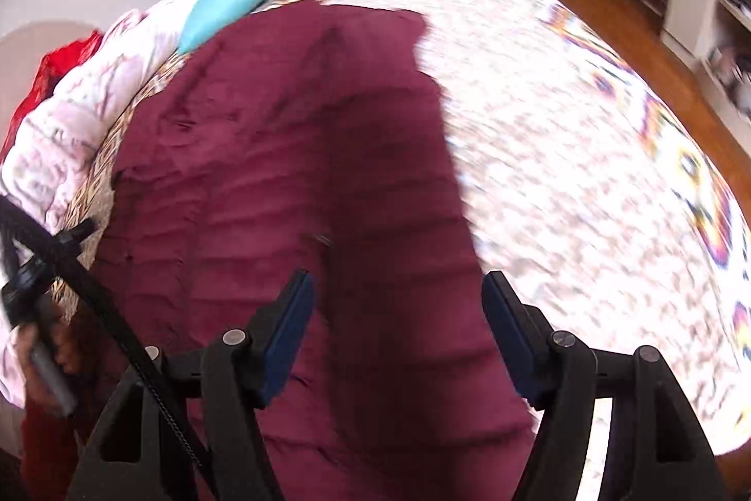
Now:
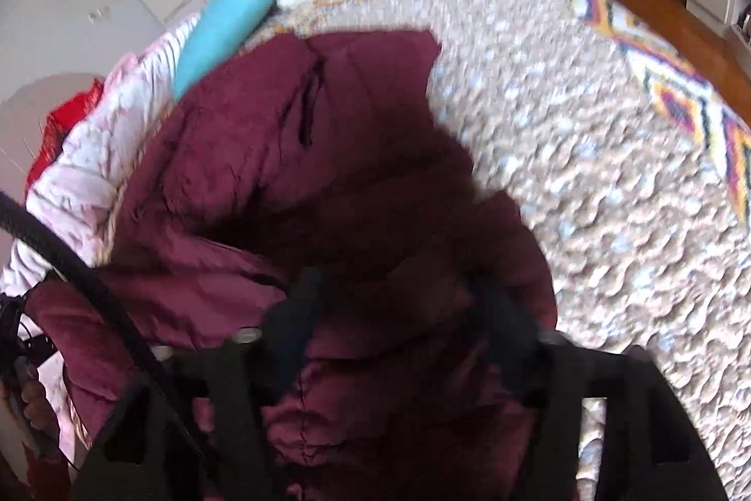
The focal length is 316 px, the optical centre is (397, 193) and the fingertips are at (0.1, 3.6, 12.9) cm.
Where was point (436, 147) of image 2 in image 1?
[422, 88]
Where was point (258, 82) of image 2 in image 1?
[285, 31]
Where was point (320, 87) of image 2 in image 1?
[335, 43]
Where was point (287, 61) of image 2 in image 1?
[311, 19]
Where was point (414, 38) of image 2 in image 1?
[413, 17]
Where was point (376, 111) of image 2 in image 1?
[379, 62]
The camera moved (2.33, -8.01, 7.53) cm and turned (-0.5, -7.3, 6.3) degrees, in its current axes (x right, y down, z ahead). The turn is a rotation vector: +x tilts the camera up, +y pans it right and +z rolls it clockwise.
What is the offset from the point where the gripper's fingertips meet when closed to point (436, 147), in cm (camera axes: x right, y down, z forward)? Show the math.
Same point in image 1: (422, 88)
Lens distortion: too large to triangulate
Depth by eye ≈ 20.9 cm
Right of the camera = (x − centre x) × depth ÷ focal length = (436 − 397) × 20.9 ÷ 316 = 2.6 cm
Down from the camera = (y − centre y) × depth ÷ focal length = (147 − 193) × 20.9 ÷ 316 = -3.0 cm
From the fingertips = (right, down, depth) − fingertips = (2.6, -3.0, 20.9) − (0.1, 3.6, 12.9) = (2.5, -6.6, 8.0) cm
Would the fingertips close on that exact spot? no
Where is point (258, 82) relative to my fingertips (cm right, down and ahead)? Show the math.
Same point in image 1: (285, 31)
Lens distortion: too large to triangulate
Depth by eye ≈ 26.3 cm
Right of the camera ≈ -13.1 cm
Down from the camera ≈ -10.4 cm
From the fingertips = (right, down, depth) − fingertips = (-13.1, -10.4, 26.3) − (0.1, 3.6, 12.9) = (-13.2, -14.0, 13.4) cm
Would the fingertips close on that exact spot? no
